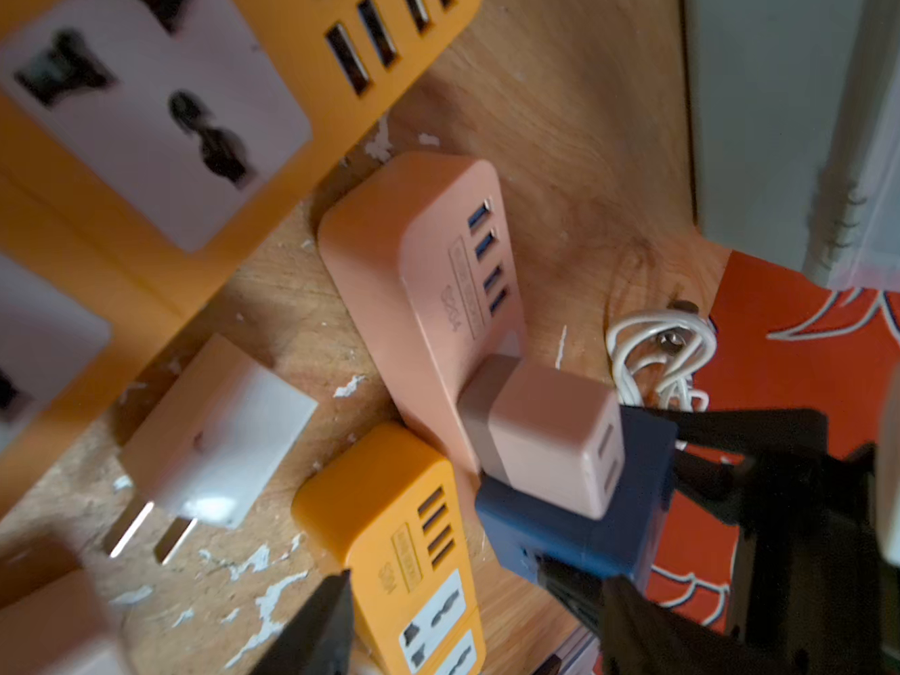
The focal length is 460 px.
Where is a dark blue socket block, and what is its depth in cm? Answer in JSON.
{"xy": [580, 529], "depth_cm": 14.6}
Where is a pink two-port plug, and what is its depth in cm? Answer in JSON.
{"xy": [546, 437], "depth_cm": 13.0}
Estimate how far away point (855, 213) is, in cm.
27.0
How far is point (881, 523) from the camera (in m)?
0.099
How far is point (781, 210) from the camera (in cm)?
31.8
